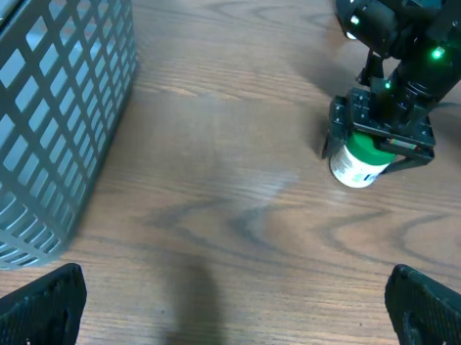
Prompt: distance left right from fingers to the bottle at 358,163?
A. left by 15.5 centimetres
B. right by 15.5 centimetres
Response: B

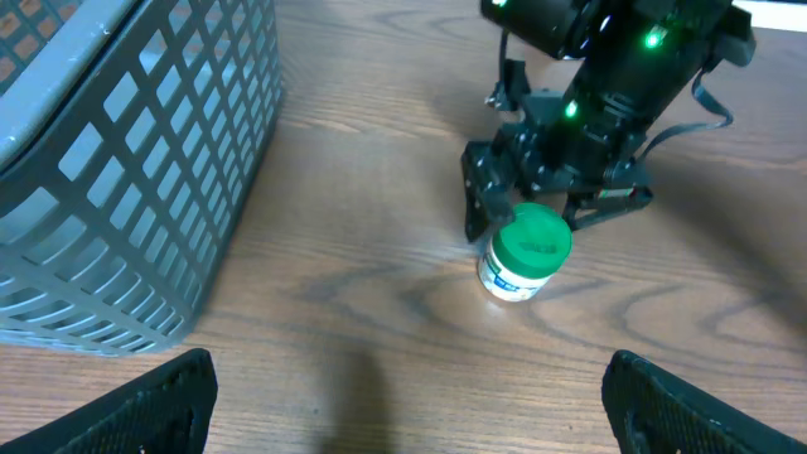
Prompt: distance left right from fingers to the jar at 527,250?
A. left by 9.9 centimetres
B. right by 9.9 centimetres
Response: B

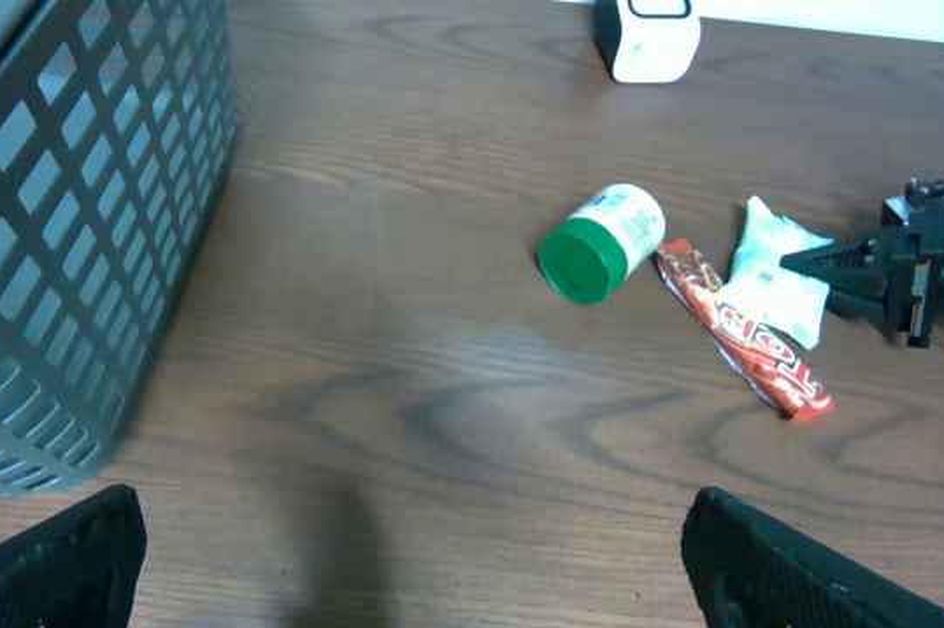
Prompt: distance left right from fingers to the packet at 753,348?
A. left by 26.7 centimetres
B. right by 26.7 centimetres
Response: B

